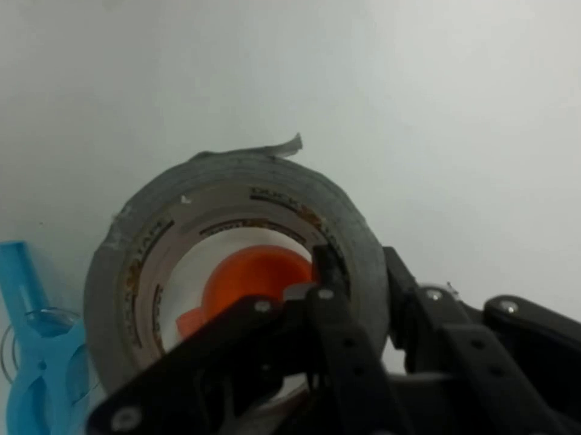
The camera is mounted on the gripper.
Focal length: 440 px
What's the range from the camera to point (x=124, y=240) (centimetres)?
That's 14.8 centimetres.
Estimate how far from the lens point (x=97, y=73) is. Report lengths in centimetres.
Point (x=97, y=73) sits about 23.6 centimetres away.
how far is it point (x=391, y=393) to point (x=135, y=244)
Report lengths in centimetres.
Approximately 10.1 centimetres.
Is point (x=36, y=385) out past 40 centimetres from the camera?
No
